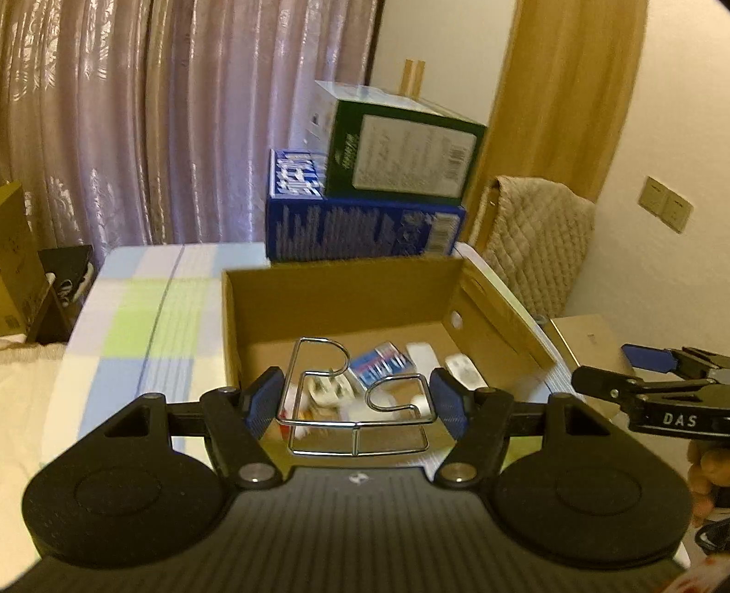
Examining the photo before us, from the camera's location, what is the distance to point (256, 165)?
1.304 metres

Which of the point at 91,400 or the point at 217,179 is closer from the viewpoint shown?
the point at 91,400

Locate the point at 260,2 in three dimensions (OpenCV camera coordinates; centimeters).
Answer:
(-37.6, -107.6, 86.8)

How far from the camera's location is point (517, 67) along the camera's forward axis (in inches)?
21.34

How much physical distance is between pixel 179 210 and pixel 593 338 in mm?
1507

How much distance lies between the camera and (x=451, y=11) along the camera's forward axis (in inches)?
25.22

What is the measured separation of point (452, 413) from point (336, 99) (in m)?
0.351

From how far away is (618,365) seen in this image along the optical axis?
0.733ft

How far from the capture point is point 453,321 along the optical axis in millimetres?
529

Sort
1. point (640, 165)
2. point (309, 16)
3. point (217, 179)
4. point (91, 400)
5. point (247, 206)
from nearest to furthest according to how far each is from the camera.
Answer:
point (91, 400) < point (640, 165) < point (309, 16) < point (217, 179) < point (247, 206)

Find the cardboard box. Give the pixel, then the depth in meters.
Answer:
(338,293), 0.440 meters

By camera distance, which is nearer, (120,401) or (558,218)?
(120,401)

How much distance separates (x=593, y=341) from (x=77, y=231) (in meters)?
1.835

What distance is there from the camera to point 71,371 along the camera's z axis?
334 millimetres

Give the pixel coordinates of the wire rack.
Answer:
(355, 413)

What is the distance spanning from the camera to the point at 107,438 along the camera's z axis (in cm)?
5.8

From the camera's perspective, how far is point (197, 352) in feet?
1.387

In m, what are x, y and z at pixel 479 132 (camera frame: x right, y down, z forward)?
(0.151, -0.214, 0.396)

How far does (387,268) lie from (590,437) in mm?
385
